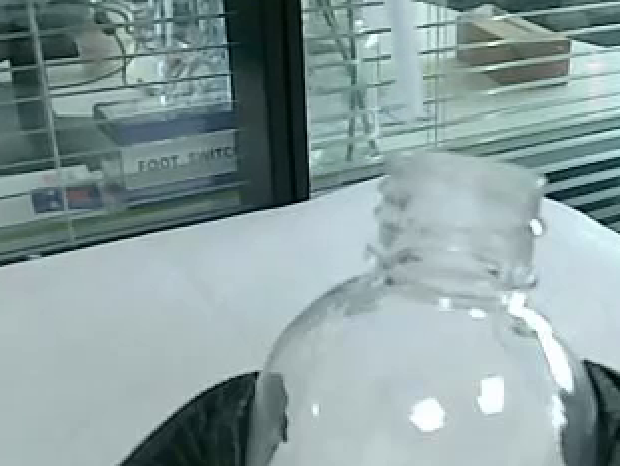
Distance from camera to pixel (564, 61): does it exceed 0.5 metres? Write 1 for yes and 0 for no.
1
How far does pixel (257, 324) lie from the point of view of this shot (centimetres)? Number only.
57.7
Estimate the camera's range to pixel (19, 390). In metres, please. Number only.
0.522
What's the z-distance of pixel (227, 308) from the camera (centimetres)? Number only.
60.3
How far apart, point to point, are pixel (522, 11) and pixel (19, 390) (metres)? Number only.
0.605
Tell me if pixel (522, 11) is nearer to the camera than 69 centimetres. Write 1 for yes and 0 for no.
0
